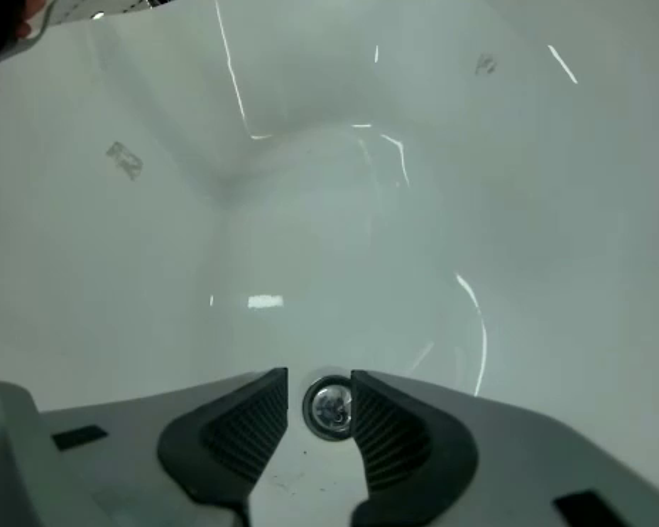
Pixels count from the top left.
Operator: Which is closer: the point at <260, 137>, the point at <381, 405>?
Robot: The point at <381, 405>
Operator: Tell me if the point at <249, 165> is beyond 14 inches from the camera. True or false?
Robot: True
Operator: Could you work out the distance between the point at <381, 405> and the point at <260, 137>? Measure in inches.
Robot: ~23.9 inches
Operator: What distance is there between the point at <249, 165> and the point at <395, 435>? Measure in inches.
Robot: ~20.9 inches
